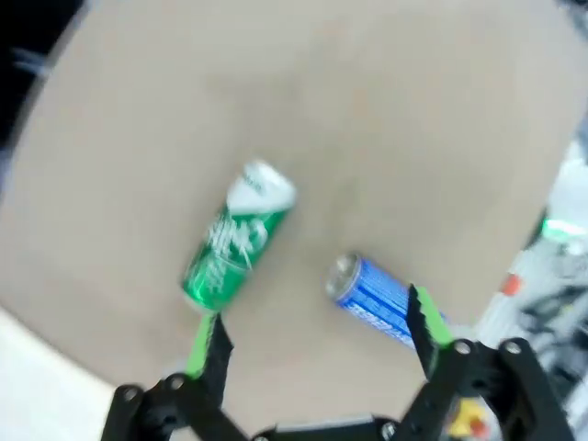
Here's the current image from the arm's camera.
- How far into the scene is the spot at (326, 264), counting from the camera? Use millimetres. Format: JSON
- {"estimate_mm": 342}
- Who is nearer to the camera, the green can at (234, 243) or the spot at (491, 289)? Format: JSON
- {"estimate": "green can at (234, 243)"}
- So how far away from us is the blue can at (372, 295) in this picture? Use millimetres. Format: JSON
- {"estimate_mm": 301}
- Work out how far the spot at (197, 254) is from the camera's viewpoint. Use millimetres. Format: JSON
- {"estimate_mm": 316}
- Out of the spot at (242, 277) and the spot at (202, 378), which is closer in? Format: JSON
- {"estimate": "spot at (202, 378)"}
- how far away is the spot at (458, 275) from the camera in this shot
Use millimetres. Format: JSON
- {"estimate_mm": 369}
